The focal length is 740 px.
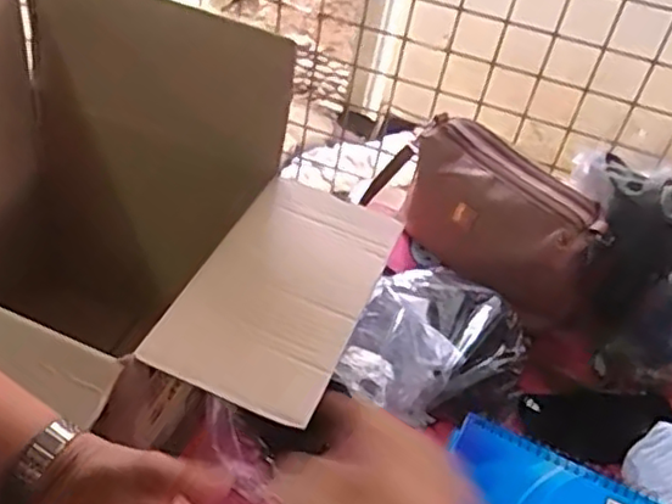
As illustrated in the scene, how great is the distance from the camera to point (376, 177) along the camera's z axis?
3.394ft

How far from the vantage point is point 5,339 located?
542 millimetres

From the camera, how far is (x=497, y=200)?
0.798 meters

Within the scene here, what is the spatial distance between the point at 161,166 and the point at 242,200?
10.0cm

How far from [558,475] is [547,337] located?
1.287 feet

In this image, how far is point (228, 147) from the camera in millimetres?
736

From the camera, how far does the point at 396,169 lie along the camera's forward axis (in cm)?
101.7

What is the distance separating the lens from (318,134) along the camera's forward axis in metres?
1.031

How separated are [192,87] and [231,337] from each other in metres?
0.275

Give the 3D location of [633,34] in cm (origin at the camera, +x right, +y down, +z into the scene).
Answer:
(32.0, -23.4, 82.0)

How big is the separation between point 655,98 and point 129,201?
0.600 metres

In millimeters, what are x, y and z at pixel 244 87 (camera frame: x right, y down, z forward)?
(-87, -156, 700)

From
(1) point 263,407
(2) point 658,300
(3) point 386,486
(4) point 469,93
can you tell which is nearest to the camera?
(3) point 386,486

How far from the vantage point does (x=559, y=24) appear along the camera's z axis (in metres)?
0.836

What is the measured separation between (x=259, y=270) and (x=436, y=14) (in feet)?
1.353

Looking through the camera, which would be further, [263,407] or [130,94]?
[130,94]

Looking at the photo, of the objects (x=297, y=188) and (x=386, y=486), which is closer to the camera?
(x=386, y=486)

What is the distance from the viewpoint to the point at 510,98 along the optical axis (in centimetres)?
91.0

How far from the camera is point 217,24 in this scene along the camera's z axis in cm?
68.0

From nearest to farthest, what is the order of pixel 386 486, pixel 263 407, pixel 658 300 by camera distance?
pixel 386 486 < pixel 263 407 < pixel 658 300

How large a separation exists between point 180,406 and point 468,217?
36.9cm

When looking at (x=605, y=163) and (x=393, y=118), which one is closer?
(x=605, y=163)

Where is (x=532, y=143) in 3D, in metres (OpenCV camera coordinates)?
(0.244, -0.136, 0.939)
